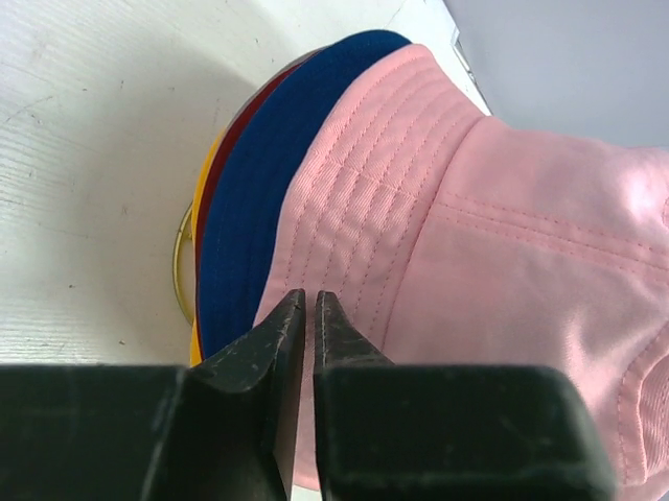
To line up with the dark red hat seen at [212, 186], should the gripper slide right or left? -> left
So in this frame, is the gripper off to the right or the left of the blue hat seen at [261, 189]? -> right
